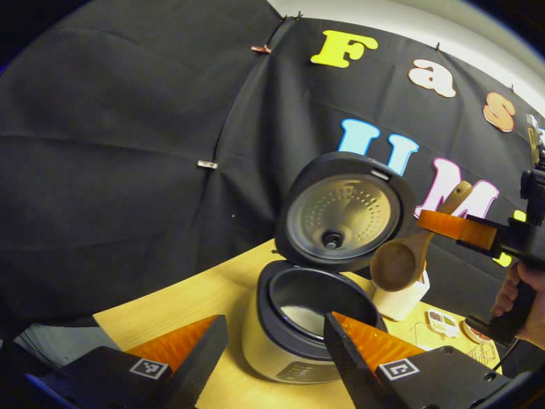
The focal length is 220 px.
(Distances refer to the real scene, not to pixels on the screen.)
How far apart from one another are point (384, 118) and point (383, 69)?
0.312 metres

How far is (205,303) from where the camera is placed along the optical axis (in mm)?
402

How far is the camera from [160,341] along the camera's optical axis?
87 mm

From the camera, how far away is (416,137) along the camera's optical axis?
0.713 metres

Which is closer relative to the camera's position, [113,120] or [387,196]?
[387,196]

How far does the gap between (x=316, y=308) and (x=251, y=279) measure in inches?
8.26

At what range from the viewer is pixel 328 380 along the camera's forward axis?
0.701ft

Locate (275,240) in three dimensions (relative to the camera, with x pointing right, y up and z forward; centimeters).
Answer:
(0.6, -7.5, 39.4)

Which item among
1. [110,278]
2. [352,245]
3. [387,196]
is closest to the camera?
[387,196]

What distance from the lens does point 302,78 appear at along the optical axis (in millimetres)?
877

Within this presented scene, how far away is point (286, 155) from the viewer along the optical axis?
0.900 m

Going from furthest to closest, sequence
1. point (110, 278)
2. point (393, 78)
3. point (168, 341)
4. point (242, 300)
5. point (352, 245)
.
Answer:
point (393, 78) > point (110, 278) > point (242, 300) > point (352, 245) > point (168, 341)

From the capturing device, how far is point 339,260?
405 mm

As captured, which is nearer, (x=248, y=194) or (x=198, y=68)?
(x=198, y=68)

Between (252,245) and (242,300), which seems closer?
(242,300)

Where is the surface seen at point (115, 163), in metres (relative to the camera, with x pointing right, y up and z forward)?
(-0.498, 0.154, 0.558)

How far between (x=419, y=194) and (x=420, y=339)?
1.993 ft

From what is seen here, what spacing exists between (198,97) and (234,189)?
0.477m

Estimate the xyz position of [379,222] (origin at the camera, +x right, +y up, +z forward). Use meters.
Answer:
(0.195, -0.035, 0.365)

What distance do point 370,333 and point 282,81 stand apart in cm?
107.7

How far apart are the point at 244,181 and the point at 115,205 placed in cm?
54.5

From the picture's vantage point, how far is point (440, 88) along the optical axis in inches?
24.60

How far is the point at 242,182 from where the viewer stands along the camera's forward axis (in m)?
0.946
